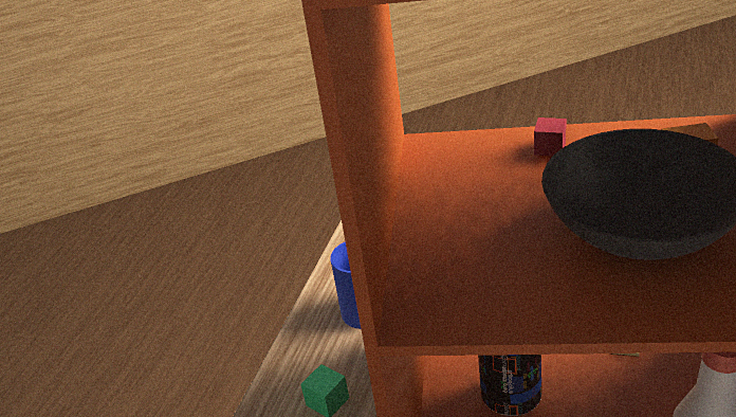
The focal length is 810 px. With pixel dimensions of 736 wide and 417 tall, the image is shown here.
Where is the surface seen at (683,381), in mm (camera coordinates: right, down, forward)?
(342, 187, 891)

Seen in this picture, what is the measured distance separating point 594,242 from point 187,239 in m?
2.39

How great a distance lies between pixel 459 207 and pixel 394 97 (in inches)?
5.16

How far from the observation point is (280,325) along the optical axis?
8.025ft

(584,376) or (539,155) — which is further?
(584,376)

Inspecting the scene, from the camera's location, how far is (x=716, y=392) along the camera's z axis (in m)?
0.64

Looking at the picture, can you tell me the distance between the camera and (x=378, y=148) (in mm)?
654

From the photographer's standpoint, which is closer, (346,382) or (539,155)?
(539,155)

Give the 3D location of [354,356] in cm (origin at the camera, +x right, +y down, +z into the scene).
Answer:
(-1.6, 18.1, 99.9)

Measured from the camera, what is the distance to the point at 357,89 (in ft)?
1.86

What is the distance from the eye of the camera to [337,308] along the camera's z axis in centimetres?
107.3

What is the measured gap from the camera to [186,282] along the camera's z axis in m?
2.67

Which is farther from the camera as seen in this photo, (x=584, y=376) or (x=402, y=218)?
(x=584, y=376)

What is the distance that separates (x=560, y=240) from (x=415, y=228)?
0.12 meters

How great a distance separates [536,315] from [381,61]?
0.823ft

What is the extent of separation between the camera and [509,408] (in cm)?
86.9

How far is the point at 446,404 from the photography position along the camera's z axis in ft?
2.97
